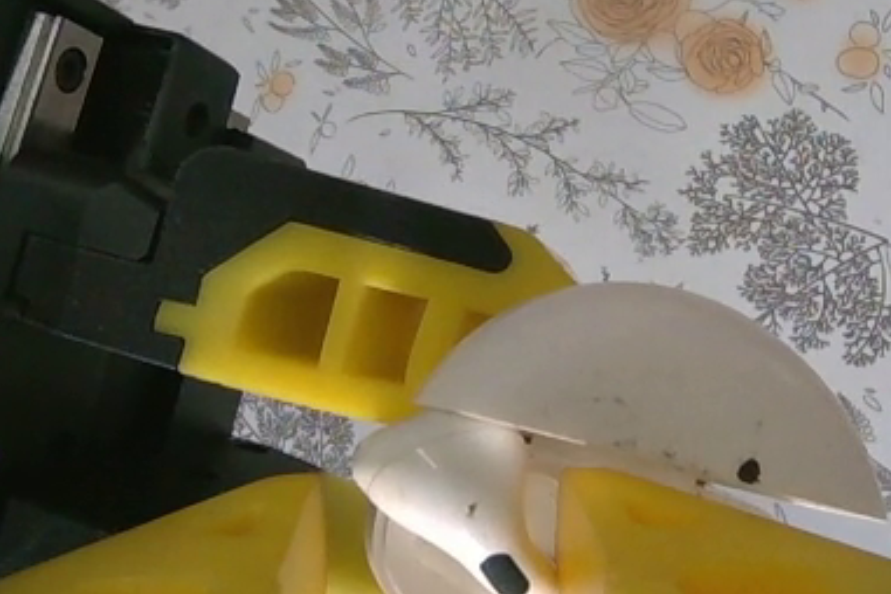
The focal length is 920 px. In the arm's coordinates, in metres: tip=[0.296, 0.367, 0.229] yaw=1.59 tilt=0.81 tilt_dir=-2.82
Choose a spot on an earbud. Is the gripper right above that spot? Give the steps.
Earbud: pixel (447, 473)
Going straight down, the gripper lands at: (441, 515)
Offset right in the picture ≈ 0.003 m
Offset up in the picture ≈ 0.004 m
Picture right, in the arm's axes = (cos(yaw), sin(yaw)) = (cos(1.59), sin(1.59)) = (-0.019, 1.000)
Picture up, in the arm's axes = (-sin(yaw), cos(yaw)) = (-1.000, -0.019)
Move = offset right * picture right + offset up * picture up = 0.003 * (-0.019, 1.000) + 0.004 * (-1.000, -0.019) = (-0.004, 0.003) m
New position = tip + move = (0.296, 0.367) + (-0.004, 0.003) = (0.292, 0.370) m
Distance to move = sqrt((-0.004)^2 + 0.003^2) = 0.005 m
Lined up (within 0.02 m)? 0.005 < 0.02, so yes
